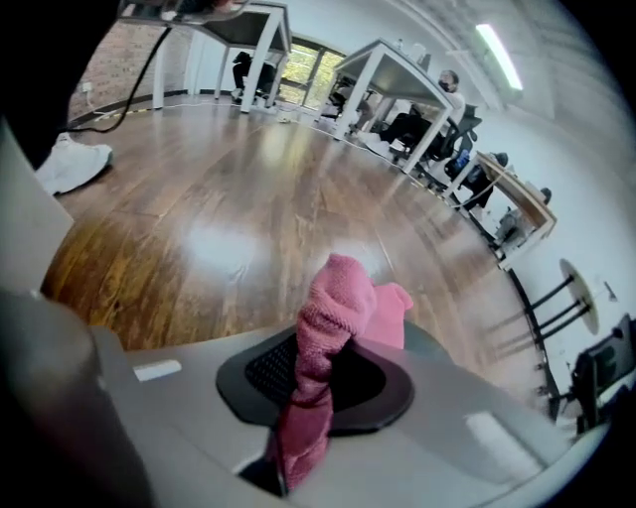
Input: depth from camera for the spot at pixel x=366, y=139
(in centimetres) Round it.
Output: 120
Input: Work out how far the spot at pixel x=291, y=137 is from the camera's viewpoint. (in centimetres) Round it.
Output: 53
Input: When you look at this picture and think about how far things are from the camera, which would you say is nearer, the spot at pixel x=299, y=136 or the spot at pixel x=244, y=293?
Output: spot at pixel x=244, y=293
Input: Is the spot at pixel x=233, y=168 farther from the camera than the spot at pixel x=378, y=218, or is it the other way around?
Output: spot at pixel x=378, y=218
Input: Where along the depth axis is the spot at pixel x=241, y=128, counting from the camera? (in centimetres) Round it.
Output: 44
